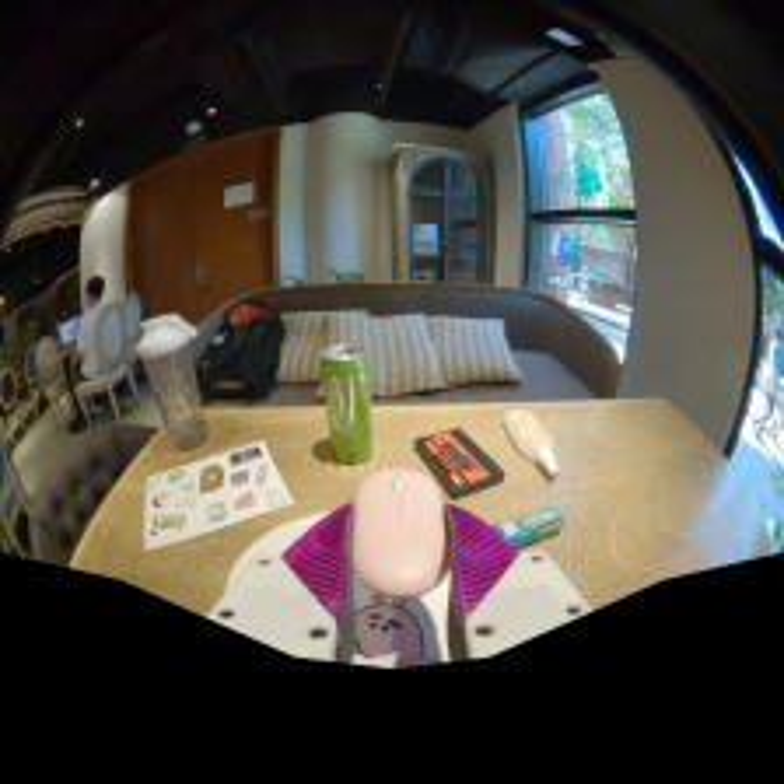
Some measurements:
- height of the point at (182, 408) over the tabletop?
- about 7.4 cm
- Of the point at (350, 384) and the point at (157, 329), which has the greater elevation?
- the point at (157, 329)
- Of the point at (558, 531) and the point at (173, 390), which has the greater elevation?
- the point at (173, 390)
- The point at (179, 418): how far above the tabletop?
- about 6.1 cm
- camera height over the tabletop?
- about 27.2 cm
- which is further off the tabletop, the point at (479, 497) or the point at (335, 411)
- the point at (335, 411)
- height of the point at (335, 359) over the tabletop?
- about 14.7 cm
